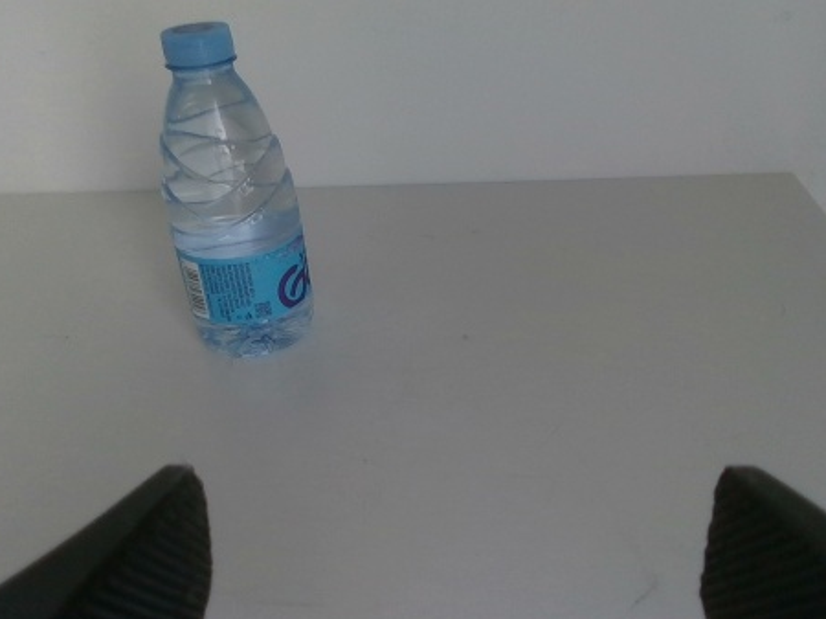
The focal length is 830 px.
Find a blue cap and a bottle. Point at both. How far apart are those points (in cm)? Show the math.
Blue cap: at (199, 43), depth ≈ 36.2 cm
Bottle: at (230, 201), depth ≈ 38.4 cm
Difference across the image ≈ 6.6 cm
Depth difference = 38.4 - 36.2 = 2.2 cm
Straight-line distance = √(difference across the image² + depth difference²) = √(6.6² + 2.2²) = 7.0 cm
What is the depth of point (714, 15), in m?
0.56
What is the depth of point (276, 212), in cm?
39.8
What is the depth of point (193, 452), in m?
0.38
